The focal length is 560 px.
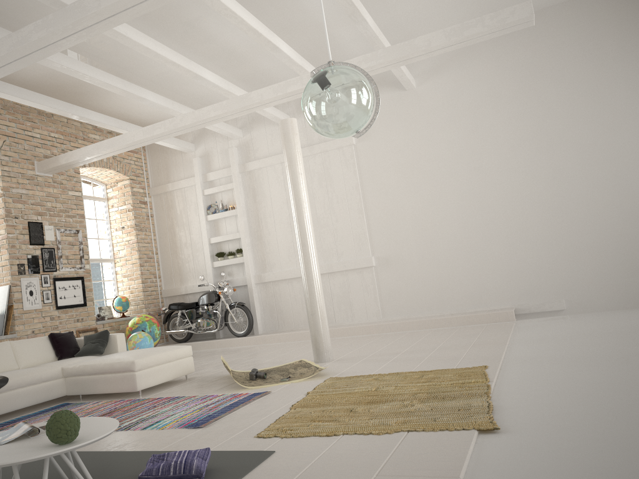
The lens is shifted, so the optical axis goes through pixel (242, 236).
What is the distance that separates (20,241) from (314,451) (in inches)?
278

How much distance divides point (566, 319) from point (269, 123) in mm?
6116

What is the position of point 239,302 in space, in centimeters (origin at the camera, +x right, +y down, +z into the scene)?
(-7, 126, 1057)

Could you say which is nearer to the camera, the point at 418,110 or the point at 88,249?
the point at 418,110

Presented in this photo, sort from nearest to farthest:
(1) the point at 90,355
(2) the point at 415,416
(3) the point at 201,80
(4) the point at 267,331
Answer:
(2) the point at 415,416
(1) the point at 90,355
(3) the point at 201,80
(4) the point at 267,331

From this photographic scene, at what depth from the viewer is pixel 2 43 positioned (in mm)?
5273

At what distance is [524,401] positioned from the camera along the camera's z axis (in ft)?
12.2

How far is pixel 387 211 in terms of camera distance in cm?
984

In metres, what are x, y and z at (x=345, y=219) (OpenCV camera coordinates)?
(1.88, -0.32, 10.18)

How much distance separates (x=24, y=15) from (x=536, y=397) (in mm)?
6899

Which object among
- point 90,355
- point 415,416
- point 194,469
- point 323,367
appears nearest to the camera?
point 194,469

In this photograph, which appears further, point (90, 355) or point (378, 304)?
point (378, 304)

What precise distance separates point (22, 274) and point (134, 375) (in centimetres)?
374

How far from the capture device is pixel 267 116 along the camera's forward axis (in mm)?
10118

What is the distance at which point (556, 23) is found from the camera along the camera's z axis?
343 inches

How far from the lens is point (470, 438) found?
3025 mm

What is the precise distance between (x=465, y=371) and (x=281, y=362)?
2.88m

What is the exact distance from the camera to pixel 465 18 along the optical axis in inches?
345

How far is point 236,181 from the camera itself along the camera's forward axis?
11.1 m

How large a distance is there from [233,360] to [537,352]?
4292 mm

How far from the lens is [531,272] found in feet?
28.7

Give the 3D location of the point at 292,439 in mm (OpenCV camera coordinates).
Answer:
(315, 1276, 3499)
